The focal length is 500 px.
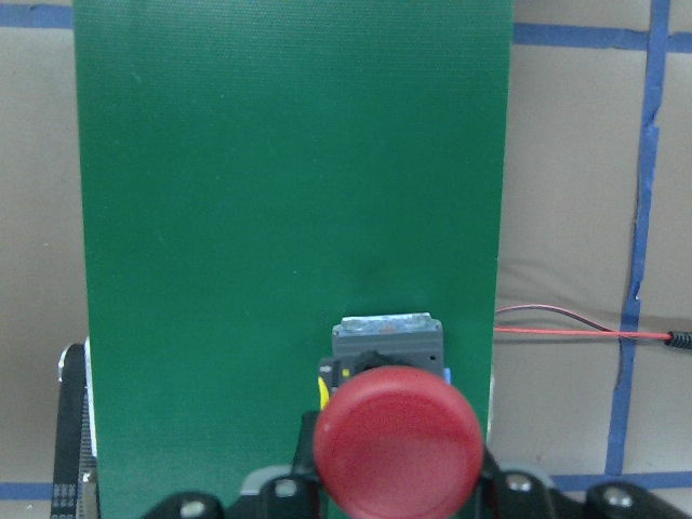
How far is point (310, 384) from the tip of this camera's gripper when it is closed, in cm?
4.0

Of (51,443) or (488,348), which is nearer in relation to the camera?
(488,348)

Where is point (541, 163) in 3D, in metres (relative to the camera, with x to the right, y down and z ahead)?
(0.097, -0.048, 0.254)

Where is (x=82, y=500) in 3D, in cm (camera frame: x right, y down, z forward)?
(-10.8, 9.8, 20.3)

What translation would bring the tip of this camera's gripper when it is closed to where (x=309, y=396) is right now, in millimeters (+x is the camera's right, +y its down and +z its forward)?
(-26, -6, 29)

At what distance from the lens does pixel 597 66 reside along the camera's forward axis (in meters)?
0.249

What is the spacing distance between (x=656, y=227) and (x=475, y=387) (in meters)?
0.149

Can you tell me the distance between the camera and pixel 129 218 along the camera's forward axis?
0.572 feet

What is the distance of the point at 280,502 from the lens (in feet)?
0.351

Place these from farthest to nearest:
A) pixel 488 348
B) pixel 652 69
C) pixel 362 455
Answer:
pixel 652 69
pixel 488 348
pixel 362 455

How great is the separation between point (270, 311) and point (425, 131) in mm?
85

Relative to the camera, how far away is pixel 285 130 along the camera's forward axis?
17.4 centimetres

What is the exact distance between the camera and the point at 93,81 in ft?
0.547

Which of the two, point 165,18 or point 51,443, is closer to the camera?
point 165,18

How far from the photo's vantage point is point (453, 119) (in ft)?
0.573

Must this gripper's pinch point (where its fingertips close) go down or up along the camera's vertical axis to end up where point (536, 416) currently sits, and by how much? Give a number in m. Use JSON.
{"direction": "down", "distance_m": 0.028}

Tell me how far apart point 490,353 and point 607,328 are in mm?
117

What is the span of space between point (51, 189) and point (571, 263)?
10.37 inches

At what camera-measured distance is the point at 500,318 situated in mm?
265

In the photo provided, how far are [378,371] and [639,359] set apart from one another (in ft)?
0.653

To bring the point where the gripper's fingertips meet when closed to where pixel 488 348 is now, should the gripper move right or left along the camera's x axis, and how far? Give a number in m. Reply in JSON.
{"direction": "right", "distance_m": 0.040}

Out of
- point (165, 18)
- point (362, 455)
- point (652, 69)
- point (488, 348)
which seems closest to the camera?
point (362, 455)

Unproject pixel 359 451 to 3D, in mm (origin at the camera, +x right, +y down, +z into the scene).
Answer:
(3, 52, 135)

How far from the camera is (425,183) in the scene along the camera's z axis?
0.178 meters

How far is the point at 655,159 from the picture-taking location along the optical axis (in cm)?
25.7

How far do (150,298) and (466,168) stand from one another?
121 mm

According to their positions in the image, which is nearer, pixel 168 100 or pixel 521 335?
pixel 168 100
